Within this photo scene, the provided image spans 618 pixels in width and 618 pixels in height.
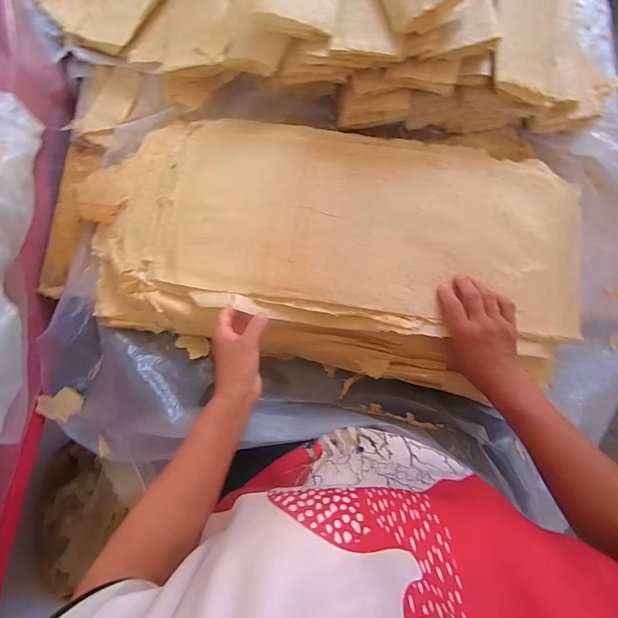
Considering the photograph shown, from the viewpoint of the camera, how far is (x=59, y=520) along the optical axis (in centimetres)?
89.9

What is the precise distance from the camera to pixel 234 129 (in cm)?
62.8

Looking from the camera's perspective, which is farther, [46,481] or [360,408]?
[46,481]

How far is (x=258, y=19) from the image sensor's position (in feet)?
1.886

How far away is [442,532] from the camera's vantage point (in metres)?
0.246

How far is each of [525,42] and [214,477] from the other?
2.536ft

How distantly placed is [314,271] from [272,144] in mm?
220

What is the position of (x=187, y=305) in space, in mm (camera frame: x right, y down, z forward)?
(-186, -5, 583)

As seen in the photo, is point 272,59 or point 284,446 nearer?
point 284,446

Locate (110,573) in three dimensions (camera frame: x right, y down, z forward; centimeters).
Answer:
(-17.8, 23.7, 34.1)

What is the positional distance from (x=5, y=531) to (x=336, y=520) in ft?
1.939

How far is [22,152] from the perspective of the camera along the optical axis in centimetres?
50.8

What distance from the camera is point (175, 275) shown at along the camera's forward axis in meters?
0.573

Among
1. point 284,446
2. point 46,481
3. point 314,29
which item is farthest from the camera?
point 46,481

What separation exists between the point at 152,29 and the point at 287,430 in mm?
746

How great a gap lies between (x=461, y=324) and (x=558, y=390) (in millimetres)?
217

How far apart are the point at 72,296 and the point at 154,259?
15.4cm

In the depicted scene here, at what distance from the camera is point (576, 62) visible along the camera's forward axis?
2.118ft

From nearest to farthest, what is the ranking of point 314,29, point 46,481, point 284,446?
point 284,446 → point 314,29 → point 46,481

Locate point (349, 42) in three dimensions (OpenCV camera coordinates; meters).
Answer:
(0.059, -0.389, 0.556)

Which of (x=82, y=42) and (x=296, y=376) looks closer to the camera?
(x=296, y=376)

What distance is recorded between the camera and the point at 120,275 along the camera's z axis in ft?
1.878

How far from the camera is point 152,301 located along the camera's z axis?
56.8cm
